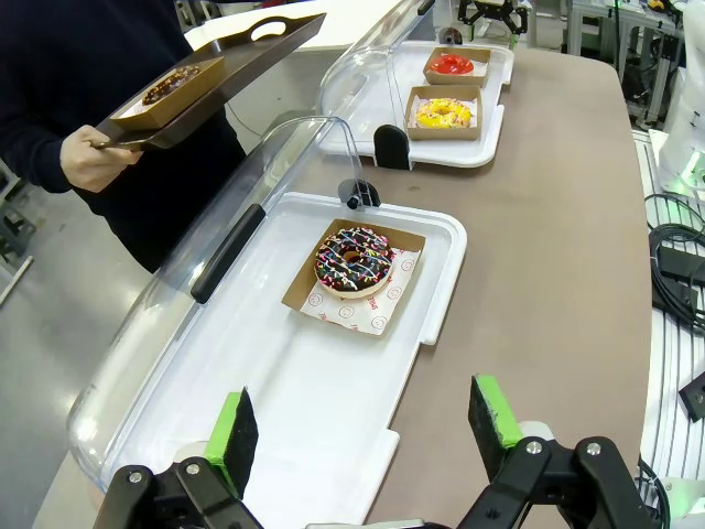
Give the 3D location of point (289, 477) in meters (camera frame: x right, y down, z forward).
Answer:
(-0.063, 0.210, 0.364)

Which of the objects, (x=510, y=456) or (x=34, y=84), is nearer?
(x=510, y=456)

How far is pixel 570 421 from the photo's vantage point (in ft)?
1.13

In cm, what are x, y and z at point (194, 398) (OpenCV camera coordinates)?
(-18.9, 15.4, 43.7)

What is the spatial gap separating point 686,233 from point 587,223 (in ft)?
1.12

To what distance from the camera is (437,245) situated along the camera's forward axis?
19.13 inches

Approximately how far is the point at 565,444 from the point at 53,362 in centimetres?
231.5

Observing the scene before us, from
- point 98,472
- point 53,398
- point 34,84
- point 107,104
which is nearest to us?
point 98,472

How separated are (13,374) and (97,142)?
2.29 meters

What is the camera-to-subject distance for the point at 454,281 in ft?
1.45

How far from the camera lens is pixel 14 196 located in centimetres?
300.6

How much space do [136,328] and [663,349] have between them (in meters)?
0.71

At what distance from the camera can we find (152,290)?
1.093 ft

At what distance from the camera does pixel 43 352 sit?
1754 millimetres

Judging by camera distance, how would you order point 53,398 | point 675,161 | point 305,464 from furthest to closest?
point 53,398 → point 675,161 → point 305,464

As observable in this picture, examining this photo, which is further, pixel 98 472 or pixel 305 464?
pixel 305 464

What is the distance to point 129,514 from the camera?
70 millimetres

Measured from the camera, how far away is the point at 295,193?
597 mm

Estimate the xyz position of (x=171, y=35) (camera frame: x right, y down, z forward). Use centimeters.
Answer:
(-31.9, -41.4, 57.0)

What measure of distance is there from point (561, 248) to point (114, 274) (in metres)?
2.18

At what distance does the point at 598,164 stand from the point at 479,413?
0.59 meters

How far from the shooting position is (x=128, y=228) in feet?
2.20
